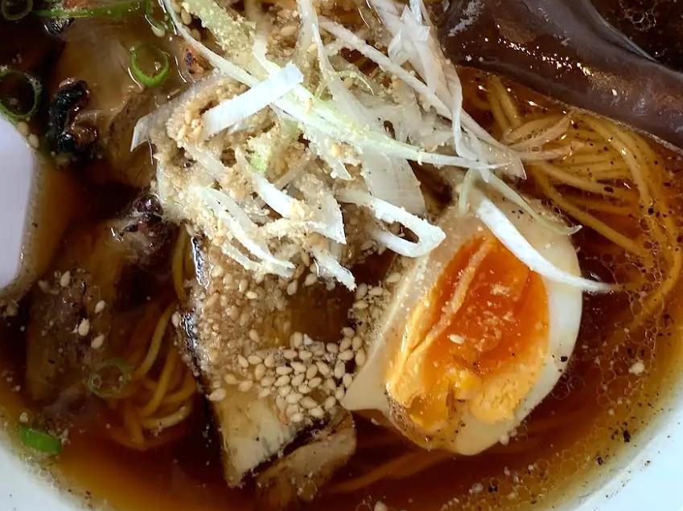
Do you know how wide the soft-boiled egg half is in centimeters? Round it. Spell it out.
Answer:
five centimetres
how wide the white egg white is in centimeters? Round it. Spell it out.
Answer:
four centimetres
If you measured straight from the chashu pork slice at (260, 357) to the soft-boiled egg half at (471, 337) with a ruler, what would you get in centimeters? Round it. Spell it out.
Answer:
four centimetres
